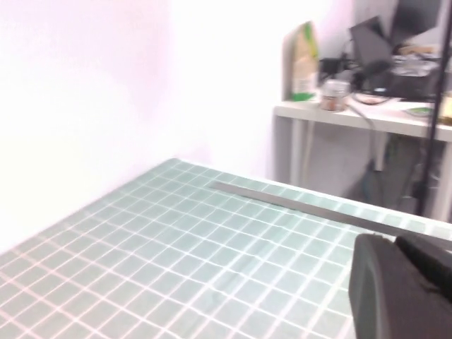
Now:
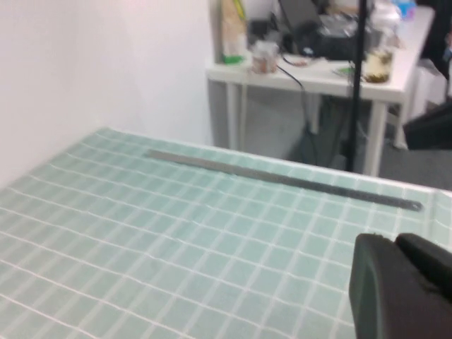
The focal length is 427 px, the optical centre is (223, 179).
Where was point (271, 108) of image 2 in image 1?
[337, 145]
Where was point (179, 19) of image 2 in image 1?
[250, 58]
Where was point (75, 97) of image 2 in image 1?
[150, 129]
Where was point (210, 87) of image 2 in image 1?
[276, 122]
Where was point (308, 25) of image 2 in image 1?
[380, 65]
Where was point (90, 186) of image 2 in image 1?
[158, 215]
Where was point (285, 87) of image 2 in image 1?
[354, 125]
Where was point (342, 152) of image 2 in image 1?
[413, 194]
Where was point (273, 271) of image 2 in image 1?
[337, 315]
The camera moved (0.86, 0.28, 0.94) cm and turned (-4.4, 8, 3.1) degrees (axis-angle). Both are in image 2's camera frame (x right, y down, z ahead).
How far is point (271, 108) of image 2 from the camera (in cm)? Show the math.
Match in image 1: (337, 145)
Lens distortion: small
With the camera's turn undone = (337, 145) rotated by (4.4, -8, -3.1) degrees = (273, 109)
Parallax in x = 273 - 271 = 2 px, too small to triangulate
Estimated depth ~ 191.2 cm
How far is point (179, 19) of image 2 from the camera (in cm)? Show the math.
Match in image 1: (250, 58)
Lens distortion: small
With the camera's turn undone = (250, 58) rotated by (4.4, -8, -3.1) degrees = (183, 22)
Parallax in x = 183 - 179 = 4 px, too small to triangulate
Estimated depth ~ 120.9 cm
